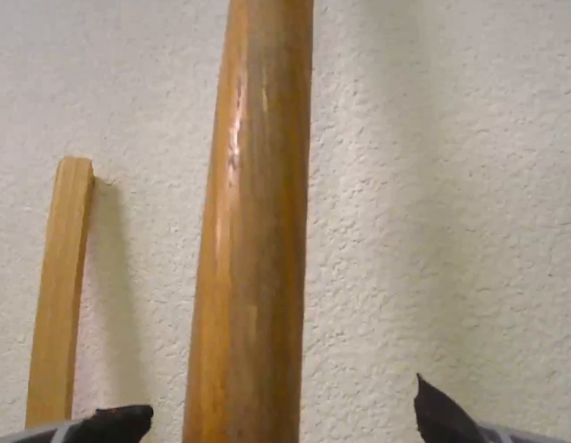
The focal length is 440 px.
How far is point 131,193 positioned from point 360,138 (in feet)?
0.465

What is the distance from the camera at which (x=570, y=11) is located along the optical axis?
0.234 meters

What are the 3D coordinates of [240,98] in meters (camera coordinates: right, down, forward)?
(-0.012, -0.035, 0.127)

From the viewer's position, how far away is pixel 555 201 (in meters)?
0.212

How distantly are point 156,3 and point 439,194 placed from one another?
0.229m

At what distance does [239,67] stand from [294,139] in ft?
0.091

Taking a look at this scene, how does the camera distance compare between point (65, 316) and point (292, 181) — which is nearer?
point (292, 181)

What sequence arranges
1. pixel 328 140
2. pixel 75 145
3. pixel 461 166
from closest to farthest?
pixel 461 166, pixel 328 140, pixel 75 145

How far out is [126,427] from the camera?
0.099m

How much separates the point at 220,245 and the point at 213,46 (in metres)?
0.209

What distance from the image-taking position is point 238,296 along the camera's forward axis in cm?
10.6

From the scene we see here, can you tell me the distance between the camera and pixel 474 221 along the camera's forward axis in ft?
0.720

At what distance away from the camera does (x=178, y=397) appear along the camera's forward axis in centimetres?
23.4

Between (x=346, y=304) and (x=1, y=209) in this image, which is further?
(x=1, y=209)

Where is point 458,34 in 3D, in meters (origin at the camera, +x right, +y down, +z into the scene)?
(0.095, -0.105, 0.246)

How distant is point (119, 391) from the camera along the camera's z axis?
0.244 metres

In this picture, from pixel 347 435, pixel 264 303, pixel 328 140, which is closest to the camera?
pixel 264 303

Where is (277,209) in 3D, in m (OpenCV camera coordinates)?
(-0.002, -0.004, 0.116)

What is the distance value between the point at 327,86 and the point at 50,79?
0.669ft

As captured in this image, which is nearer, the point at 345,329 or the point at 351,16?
the point at 345,329

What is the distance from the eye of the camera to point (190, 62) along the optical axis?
0.286 meters

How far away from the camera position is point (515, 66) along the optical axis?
234mm

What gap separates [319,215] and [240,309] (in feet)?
0.461
